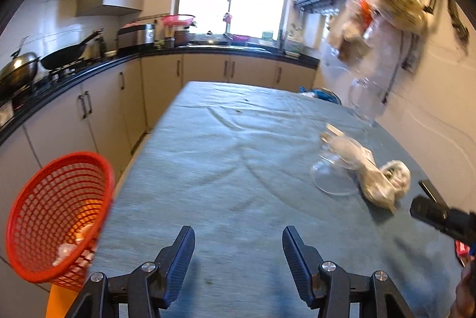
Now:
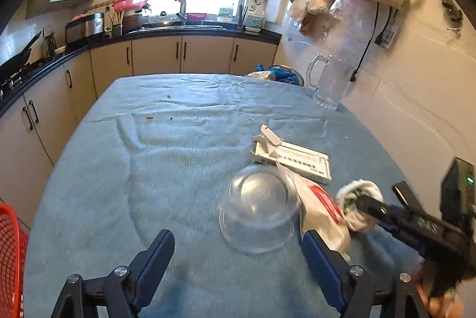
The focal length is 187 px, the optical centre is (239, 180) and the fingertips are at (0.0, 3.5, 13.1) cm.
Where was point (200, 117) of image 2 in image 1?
[277, 117]
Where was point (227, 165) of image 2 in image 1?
[308, 147]
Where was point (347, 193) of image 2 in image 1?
[385, 171]
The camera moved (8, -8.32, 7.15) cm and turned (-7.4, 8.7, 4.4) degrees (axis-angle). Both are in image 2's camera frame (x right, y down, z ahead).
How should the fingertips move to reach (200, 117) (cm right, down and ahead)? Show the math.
Match in image 1: (277, 117)
Lens distortion: too large to triangulate
Depth by eye ≈ 29.5 cm
Right of the camera ≈ -6.5 cm
Down from the camera ≈ -10.5 cm
Offset = (right, down, depth) - fingertips = (-6.5, -10.5, 29.5) - (0.0, 3.5, 13.1) = (-6.5, -14.0, 16.4) cm
If I closed now, would that point be between the fingertips? no
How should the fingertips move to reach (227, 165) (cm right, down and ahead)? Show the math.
Match in image 1: (308, 147)
Lens distortion: too large to triangulate
Depth by eye ≈ 23.4 cm
Right of the camera = (x - centre x) × depth / focal length = (227 - 239) × 23.4 / 187 = -1.5 cm
Down from the camera = (y - centre y) × depth / focal length = (165 - 180) × 23.4 / 187 = -1.9 cm
Offset = (right, down, depth) - fingertips = (-1.5, -1.9, 23.4) - (0.0, 3.5, 13.1) = (-1.5, -5.4, 10.3) cm
If I closed now, would that point be between the fingertips? no
